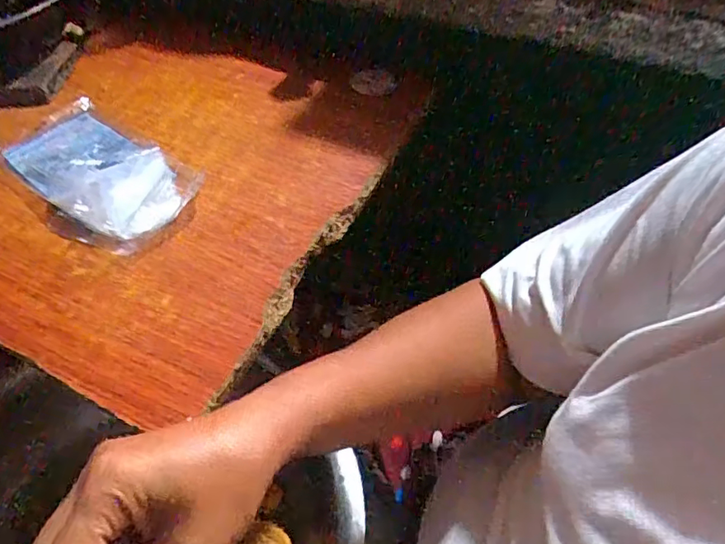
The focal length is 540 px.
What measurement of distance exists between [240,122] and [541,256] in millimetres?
314

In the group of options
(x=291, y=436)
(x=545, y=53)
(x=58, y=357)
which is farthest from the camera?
(x=545, y=53)

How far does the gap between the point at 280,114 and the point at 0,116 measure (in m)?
0.294

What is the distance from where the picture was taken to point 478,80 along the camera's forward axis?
0.531 m

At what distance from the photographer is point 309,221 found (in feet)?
1.430

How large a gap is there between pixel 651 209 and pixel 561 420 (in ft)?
0.371

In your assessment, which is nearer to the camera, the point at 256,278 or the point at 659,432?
the point at 659,432

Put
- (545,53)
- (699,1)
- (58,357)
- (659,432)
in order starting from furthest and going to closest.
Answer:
1. (545,53)
2. (699,1)
3. (58,357)
4. (659,432)

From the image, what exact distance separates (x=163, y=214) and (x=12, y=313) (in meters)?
0.133

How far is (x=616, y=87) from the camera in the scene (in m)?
0.459

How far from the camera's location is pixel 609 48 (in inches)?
17.41

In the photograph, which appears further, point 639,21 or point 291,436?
point 639,21

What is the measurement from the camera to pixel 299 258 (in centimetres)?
41.5

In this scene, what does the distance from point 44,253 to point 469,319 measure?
1.091ft

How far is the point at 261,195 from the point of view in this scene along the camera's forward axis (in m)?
0.454

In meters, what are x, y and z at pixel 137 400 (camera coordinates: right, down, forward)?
(-0.146, 0.083, 0.340)

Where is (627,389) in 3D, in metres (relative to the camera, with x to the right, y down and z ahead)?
(0.114, 0.051, 0.249)

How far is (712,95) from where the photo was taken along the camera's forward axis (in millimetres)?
444

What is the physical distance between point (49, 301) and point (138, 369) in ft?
0.331

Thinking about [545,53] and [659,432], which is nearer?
[659,432]

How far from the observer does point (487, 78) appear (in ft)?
1.757

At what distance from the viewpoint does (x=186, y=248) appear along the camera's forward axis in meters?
0.419

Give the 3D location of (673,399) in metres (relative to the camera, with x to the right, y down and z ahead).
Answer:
(0.124, 0.051, 0.233)
